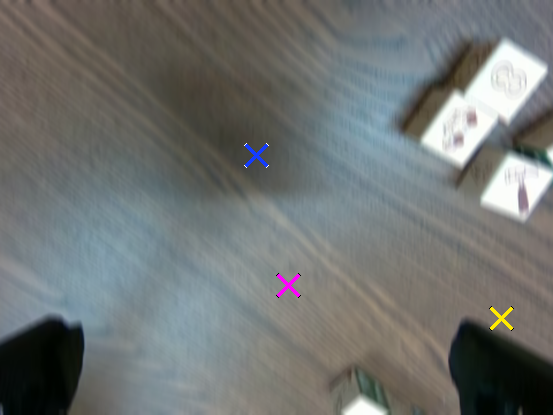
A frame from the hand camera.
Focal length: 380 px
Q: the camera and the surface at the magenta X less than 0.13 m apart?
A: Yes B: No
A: B
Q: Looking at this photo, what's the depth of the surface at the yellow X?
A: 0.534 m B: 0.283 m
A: B
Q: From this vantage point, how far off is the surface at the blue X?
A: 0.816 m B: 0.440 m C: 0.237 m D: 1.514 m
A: C
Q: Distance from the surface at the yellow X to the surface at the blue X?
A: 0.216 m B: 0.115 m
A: A
